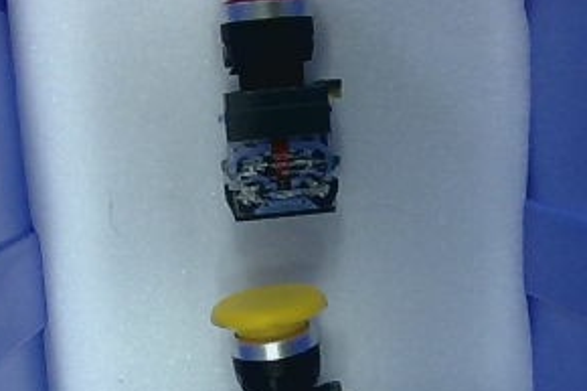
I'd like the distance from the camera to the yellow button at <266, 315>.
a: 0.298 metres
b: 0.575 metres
a
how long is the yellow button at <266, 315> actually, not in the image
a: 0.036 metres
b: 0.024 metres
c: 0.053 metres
a
